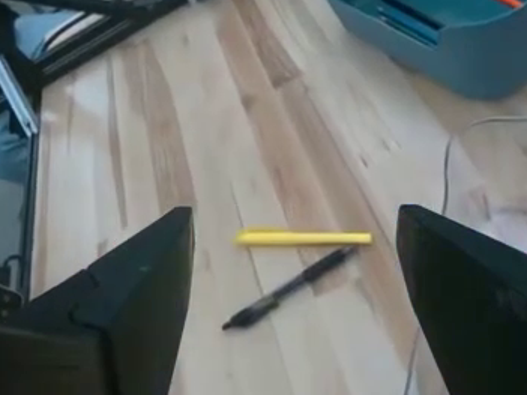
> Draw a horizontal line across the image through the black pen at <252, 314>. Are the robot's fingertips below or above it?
above
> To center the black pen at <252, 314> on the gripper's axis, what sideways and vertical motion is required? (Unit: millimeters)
8mm left / 242mm down
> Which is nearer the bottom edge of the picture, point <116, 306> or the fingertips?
point <116, 306>
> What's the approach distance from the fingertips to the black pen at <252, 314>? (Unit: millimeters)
255mm
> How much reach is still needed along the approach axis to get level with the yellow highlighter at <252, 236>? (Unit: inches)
12.5in
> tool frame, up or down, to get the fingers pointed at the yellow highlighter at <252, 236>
down
